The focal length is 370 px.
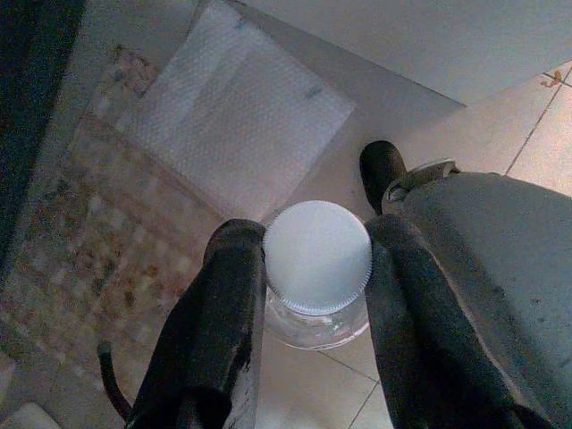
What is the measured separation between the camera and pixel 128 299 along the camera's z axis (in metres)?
0.706

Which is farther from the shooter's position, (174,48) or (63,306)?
(63,306)

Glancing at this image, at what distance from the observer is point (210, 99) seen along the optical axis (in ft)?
2.001

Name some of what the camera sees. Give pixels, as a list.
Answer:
- white-capped clear jar (316, 258)

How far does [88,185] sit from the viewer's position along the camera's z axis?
688mm

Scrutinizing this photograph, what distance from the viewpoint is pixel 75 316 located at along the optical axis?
2.413 feet

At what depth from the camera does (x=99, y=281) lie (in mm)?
714

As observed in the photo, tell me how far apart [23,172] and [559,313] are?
0.840 metres

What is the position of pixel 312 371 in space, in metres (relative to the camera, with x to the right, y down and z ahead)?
(0.043, 0.291, 0.671)

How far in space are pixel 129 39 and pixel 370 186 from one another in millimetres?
485

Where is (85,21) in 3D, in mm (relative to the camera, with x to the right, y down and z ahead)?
(-363, -343, 644)

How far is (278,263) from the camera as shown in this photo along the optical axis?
0.291 ft

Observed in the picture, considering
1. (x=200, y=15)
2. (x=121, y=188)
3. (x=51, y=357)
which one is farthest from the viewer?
(x=51, y=357)

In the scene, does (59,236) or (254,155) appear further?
(59,236)

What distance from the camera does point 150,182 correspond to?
0.659 meters

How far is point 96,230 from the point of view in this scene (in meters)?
0.699

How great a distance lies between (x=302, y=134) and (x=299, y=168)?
2.17 inches
